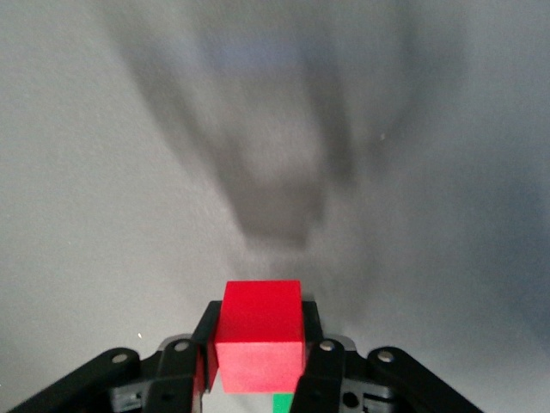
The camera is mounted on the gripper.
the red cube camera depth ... 0.126 m
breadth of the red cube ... 0.034 m
